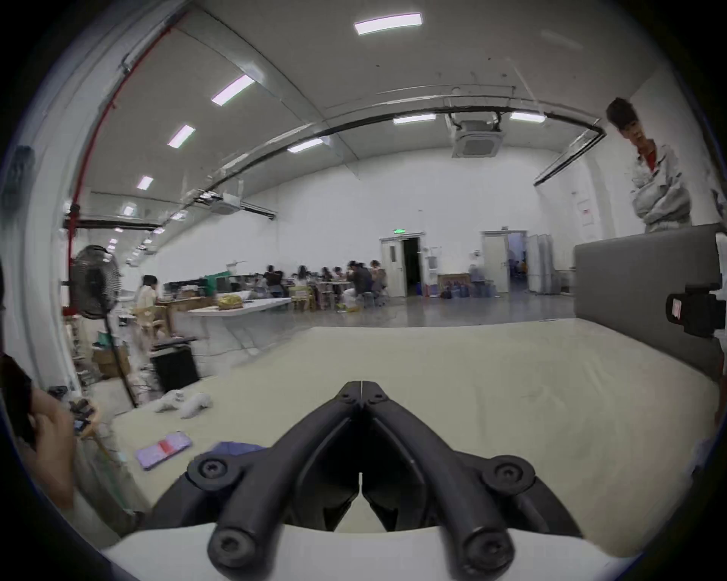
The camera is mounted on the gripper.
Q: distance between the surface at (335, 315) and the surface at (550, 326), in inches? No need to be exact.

About 172 in apart.

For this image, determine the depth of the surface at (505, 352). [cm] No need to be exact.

Approximately 78 cm.

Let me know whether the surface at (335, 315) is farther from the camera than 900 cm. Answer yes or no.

no

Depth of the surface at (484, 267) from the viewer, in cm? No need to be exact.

It's 653 cm away.

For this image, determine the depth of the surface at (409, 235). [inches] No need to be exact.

Roughly 283 in.

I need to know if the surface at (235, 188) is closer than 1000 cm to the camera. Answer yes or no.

yes

